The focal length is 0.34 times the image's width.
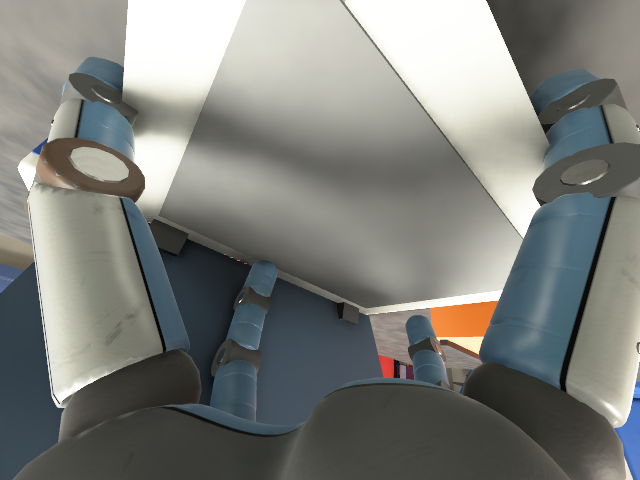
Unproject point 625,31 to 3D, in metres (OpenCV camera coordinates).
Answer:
(0.141, -0.096, 0.109)

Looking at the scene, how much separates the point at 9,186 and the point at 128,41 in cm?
44.1

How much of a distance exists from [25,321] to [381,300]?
23.0 centimetres

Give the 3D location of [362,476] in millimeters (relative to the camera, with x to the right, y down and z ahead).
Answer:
(4, 24, 24)

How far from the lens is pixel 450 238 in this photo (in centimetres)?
12.8

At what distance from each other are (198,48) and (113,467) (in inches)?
3.83

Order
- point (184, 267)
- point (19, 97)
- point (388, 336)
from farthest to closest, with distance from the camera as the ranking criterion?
1. point (388, 336)
2. point (19, 97)
3. point (184, 267)

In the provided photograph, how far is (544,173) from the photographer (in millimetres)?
71

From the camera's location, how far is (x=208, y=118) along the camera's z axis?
0.292 feet

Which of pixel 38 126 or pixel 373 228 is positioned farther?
pixel 38 126

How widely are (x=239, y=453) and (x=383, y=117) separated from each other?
3.67 inches

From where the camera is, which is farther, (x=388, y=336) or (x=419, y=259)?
(x=388, y=336)

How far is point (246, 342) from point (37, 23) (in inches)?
9.24

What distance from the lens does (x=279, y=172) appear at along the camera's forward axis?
0.350 feet

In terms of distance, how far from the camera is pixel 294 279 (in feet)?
0.738

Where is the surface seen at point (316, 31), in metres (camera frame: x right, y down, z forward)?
(-0.001, -0.054, 0.062)

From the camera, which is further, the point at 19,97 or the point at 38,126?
the point at 38,126

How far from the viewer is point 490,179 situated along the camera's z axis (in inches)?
3.72

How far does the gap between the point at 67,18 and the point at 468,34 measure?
8.63 inches

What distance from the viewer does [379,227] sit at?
0.130m

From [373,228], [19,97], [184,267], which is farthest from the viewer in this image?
[19,97]

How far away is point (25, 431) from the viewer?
91 millimetres

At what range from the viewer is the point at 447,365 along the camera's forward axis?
107.9cm
